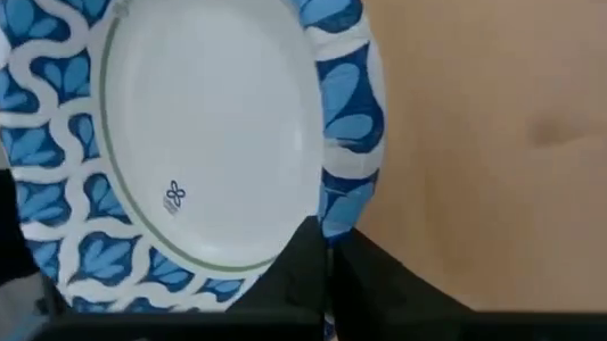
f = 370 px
1. between the surface at (393, 94) and the surface at (171, 40) which is further from camera
(a) the surface at (171, 40)
(b) the surface at (393, 94)
b
2. Am I right that the surface at (421, 282) is closer to the camera than the surface at (140, 104), or not?
(a) Yes
(b) No
a
3. depth from camera for the surface at (484, 91)
(a) 7 centimeters
(b) 16 centimeters
(c) 33 centimeters
(d) 4 centimeters
b
4. If you measured straight from the surface at (484, 91) to the surface at (140, 104) with a ruler, what would you get?
(a) 5 centimeters
(b) 23 centimeters
(c) 9 centimeters
(d) 14 centimeters
d
5. depth from camera for the surface at (149, 224)
(a) 65 centimeters
(b) 136 centimeters
(c) 31 centimeters
(d) 15 centimeters
d
6. Can you tell how far the surface at (195, 265) is from the camera?
(a) 65 centimeters
(b) 14 centimeters
(c) 30 centimeters
b
